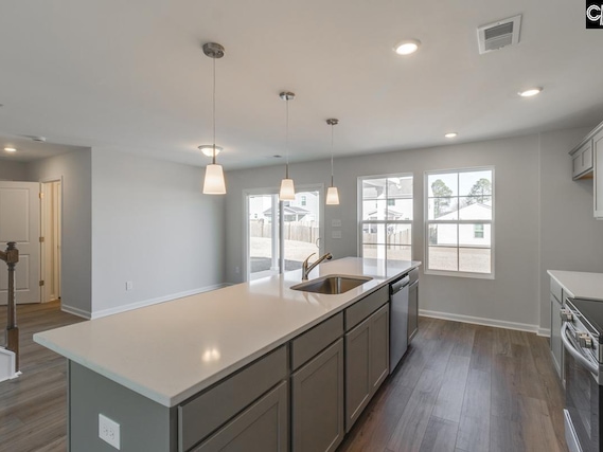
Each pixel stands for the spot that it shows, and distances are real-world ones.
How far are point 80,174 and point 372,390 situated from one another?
4997mm

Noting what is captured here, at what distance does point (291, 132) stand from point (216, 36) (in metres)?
2.04

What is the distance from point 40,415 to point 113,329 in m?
1.63

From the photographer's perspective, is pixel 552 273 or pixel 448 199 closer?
pixel 552 273

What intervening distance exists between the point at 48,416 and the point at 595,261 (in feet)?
17.9

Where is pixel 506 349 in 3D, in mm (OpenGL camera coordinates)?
(2264, -1373, -3382)

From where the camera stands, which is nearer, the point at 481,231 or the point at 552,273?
the point at 552,273

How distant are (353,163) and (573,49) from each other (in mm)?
3299

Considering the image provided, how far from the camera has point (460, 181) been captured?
4359 millimetres

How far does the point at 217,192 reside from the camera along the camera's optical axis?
2.18 m

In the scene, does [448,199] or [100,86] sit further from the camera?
[448,199]

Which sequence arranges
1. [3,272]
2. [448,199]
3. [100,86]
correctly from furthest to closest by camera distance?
[3,272], [448,199], [100,86]

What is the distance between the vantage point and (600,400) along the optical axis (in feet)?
4.66

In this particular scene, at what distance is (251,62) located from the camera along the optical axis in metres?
2.14

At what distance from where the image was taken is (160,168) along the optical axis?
5.44 metres

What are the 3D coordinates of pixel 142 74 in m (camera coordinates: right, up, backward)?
(-1.19, 1.14, -2.30)

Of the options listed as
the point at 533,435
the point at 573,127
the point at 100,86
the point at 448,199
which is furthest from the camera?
the point at 448,199

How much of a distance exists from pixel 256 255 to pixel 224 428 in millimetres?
5389

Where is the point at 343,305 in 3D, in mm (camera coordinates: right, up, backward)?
(260, -486, -1866)

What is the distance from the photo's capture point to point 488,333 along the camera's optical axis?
386 centimetres

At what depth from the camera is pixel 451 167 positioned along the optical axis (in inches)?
171

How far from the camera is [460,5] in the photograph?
1574mm

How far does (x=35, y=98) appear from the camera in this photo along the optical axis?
8.98 feet
